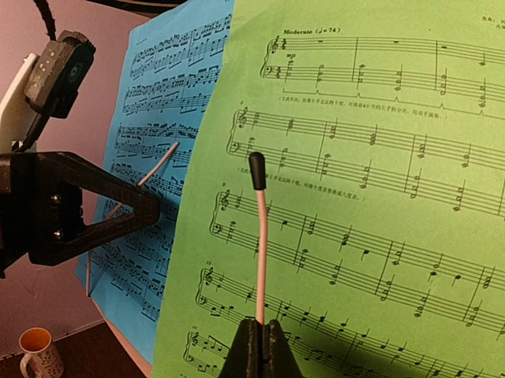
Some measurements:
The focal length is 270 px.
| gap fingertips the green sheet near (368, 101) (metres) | 0.100 |
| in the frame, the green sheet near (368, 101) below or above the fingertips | above |
